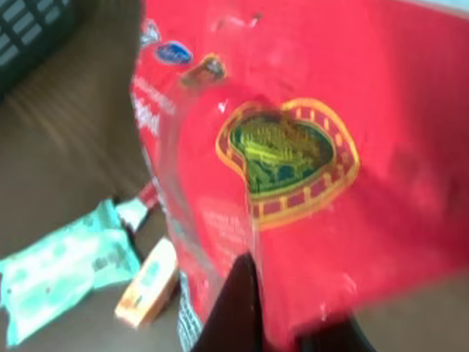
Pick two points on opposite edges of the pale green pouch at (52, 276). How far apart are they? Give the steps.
Physical span: about 13.7 cm
Endpoints: (0, 306), (127, 235)
Apparent span = sqrt((127 - 0)^2 + (306 - 235)^2) = 145 px
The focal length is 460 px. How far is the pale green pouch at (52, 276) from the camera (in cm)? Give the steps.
Depth = focal length * physical span / apparent span = 460 * 13.7 / 145 = 43.5 cm
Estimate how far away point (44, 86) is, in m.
0.558
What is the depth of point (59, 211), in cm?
48.8
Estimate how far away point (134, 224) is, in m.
0.467
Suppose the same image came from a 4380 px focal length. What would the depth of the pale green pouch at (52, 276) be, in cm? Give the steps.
Depth = focal length * physical span / apparent span = 4380 * 13.7 / 145 = 413.8 cm
